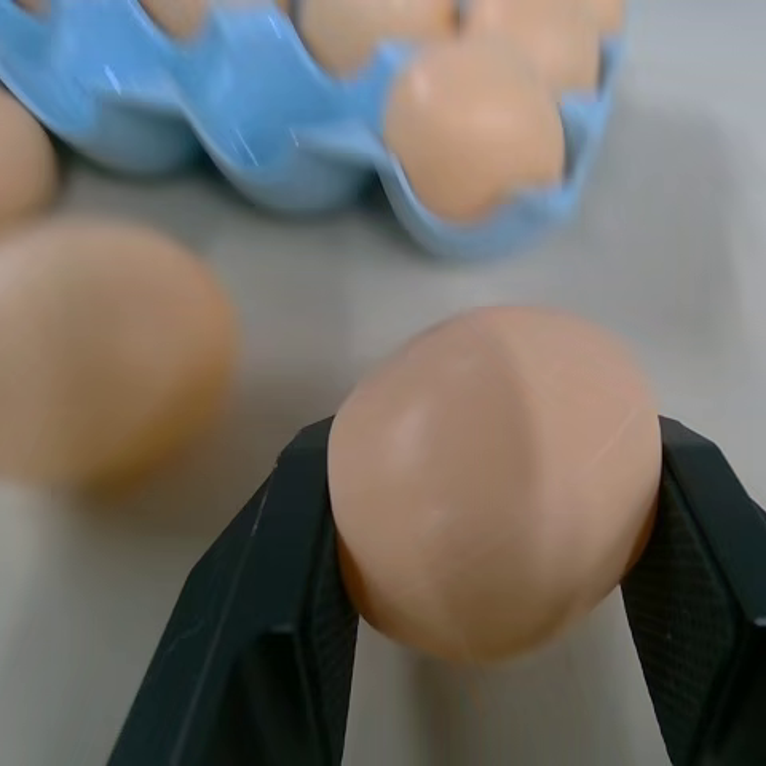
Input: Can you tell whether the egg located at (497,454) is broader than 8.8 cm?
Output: no
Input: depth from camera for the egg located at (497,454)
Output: Somewhere near 6.7 cm.
